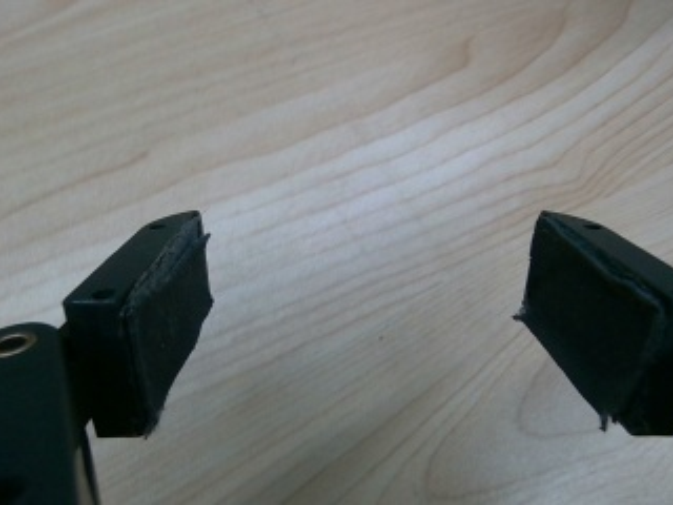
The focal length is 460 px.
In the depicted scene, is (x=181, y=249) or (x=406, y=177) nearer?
(x=181, y=249)

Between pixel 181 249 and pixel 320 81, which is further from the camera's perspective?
pixel 320 81

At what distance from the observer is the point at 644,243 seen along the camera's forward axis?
0.479 feet

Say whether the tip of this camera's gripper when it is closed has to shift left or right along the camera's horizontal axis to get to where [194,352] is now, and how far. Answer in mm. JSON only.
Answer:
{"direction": "left", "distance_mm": 43}

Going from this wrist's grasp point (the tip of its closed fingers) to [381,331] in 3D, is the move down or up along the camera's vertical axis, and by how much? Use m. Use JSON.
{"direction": "down", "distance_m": 0.027}

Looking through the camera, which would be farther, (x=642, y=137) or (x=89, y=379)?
(x=642, y=137)

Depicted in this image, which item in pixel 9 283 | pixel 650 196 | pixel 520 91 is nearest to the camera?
pixel 9 283

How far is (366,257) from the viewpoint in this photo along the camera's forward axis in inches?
5.50

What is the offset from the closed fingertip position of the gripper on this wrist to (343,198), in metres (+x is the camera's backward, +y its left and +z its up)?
(-0.041, 0.002, 0.013)

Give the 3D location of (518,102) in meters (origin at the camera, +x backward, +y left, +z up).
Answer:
(-0.172, -0.069, 0.057)

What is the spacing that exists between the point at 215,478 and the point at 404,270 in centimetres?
7.6

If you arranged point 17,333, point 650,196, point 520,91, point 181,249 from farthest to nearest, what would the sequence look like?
point 520,91 > point 650,196 > point 181,249 > point 17,333

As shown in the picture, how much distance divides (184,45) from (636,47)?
0.611ft

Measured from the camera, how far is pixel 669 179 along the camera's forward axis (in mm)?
159

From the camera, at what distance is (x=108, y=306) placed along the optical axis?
0.068m

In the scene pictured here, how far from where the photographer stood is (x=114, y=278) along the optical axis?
74mm

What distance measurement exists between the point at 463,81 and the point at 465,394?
11.8cm

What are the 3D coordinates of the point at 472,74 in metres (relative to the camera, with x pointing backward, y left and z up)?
(-0.178, -0.053, 0.070)

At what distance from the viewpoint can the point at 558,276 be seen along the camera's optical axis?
0.305ft

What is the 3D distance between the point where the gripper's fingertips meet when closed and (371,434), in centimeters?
5.2

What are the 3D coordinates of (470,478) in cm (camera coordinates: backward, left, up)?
(-11.3, -3.3, -5.6)

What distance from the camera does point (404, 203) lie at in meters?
0.149

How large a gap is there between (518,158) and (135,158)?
13.1 cm

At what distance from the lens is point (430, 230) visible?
14.5 cm

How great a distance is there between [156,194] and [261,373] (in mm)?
68

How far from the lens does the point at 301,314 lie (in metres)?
0.131

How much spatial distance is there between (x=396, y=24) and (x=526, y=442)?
0.537 feet
